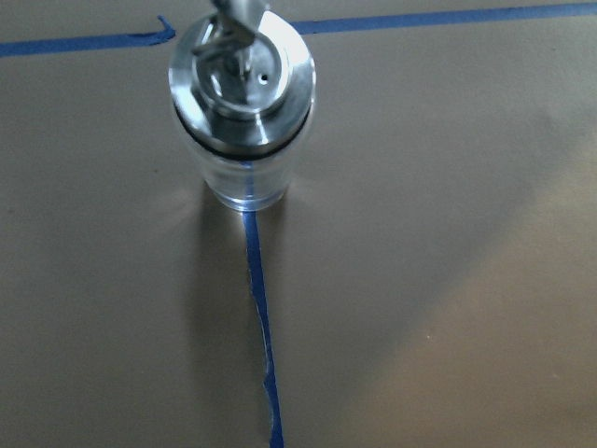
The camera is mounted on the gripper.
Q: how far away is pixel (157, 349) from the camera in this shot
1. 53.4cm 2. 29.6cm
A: 2.
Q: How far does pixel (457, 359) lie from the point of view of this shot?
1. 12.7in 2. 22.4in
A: 1.
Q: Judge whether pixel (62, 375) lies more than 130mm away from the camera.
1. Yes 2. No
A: 1.
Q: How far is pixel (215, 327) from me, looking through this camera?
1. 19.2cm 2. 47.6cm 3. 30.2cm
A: 3.
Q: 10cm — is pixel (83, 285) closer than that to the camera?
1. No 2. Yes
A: 1.
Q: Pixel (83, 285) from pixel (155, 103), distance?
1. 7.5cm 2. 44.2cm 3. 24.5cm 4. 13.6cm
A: 4.
